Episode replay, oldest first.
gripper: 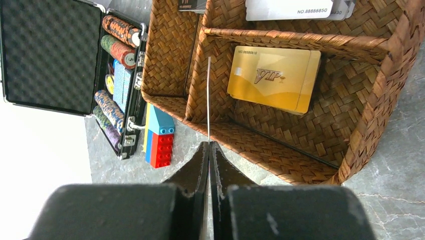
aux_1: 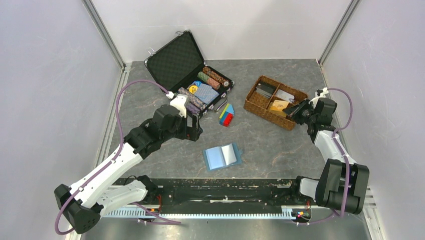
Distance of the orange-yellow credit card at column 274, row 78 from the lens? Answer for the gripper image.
The z-distance from the camera to the orange-yellow credit card at column 274, row 78 is 8.2 in.
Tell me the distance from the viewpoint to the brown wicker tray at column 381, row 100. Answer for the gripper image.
The photo places the brown wicker tray at column 381, row 100 at a depth of 4.7 in.
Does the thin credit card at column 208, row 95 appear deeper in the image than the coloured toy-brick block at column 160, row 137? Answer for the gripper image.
no
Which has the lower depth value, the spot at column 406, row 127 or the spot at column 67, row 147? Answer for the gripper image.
Between the spot at column 406, row 127 and the spot at column 67, row 147, the one closer to the camera is the spot at column 406, row 127.
